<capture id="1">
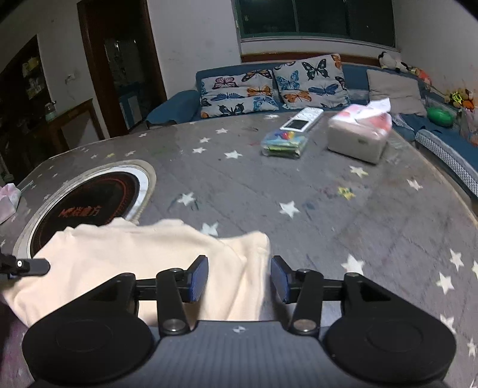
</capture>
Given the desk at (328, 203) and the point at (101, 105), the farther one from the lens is the point at (101, 105).
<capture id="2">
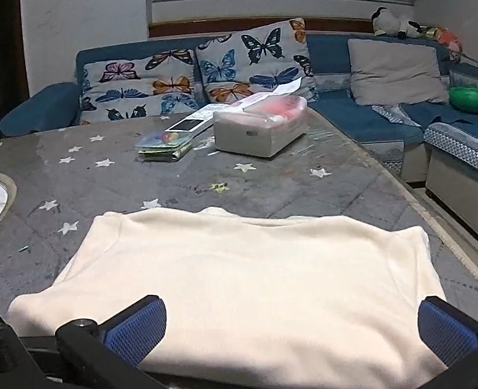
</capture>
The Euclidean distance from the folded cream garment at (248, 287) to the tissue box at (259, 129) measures 0.278 metres.
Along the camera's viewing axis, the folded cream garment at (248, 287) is 0.238 metres out.
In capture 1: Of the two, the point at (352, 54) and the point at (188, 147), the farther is the point at (352, 54).
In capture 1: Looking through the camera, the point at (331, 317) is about 0.132 metres away.
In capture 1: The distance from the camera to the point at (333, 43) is 1.820 metres.
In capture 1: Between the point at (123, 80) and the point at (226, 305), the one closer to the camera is the point at (226, 305).
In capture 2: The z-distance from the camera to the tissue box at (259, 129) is 0.478 metres.
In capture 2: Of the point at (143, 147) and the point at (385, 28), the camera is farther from the point at (385, 28).
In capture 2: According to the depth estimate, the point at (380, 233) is 0.279 metres from the camera.
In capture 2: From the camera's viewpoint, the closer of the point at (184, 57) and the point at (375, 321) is the point at (375, 321).
